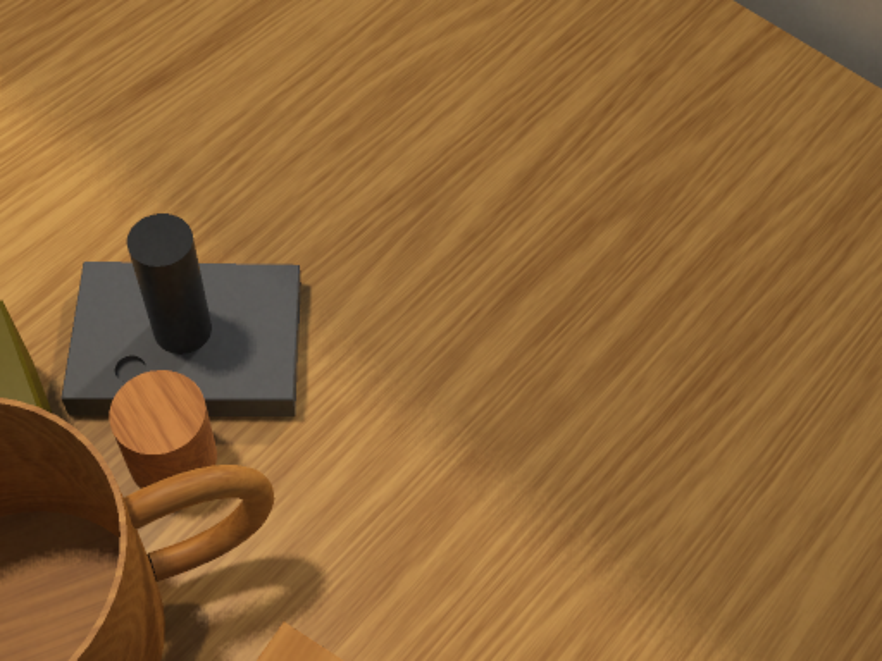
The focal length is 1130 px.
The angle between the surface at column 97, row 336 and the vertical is 90 degrees.
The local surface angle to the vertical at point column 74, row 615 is 90 degrees.
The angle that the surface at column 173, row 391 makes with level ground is 0 degrees.
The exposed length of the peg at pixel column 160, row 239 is 5.7 cm.
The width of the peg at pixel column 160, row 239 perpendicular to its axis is 2.1 cm.
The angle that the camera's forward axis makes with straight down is 31 degrees.
